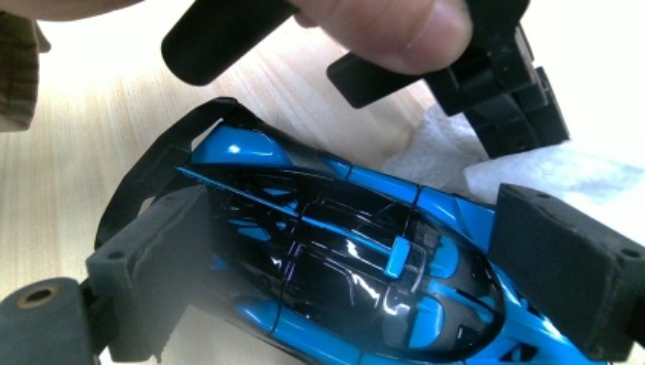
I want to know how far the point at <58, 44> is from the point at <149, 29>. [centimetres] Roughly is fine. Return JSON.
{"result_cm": 6}

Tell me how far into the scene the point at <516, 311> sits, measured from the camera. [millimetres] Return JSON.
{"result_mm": 89}

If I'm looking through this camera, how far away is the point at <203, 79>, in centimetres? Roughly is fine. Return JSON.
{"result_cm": 13}

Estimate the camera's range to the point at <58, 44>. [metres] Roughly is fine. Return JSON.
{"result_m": 0.20}

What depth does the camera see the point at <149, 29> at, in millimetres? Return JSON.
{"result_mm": 205}

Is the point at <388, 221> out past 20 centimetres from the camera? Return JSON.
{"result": false}

